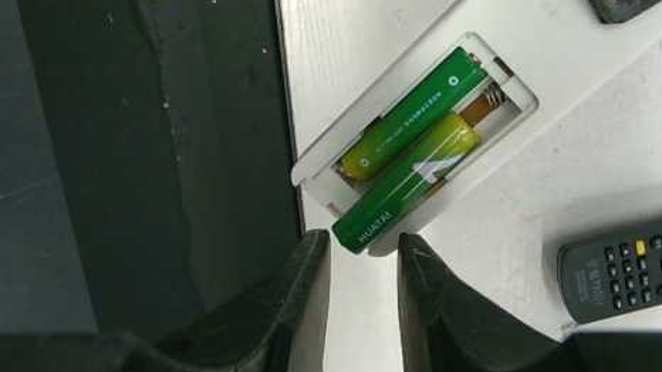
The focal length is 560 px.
**Question:** Dragging both straight at the camera, does the green battery near <458, 74> reach it after the long black plastic remote near <661, 261>?
**Answer:** No

**Question:** For a viewer looking at a mirror reflection of this photo, which item sits on the left-hand side, the green battery near <458, 74> or the long black plastic remote near <661, 261>?
**Answer:** The long black plastic remote

**Question:** Of the green battery near <458, 74> or the long black plastic remote near <661, 261>, which one would someone be wrong to call the one on the left in this photo?
**Answer:** The long black plastic remote

**Question:** With a depth crop keeping only points closer than some threshold, which of the green battery near <458, 74> or the long black plastic remote near <661, 261> could be kept while the other is removed?
**Answer:** The green battery

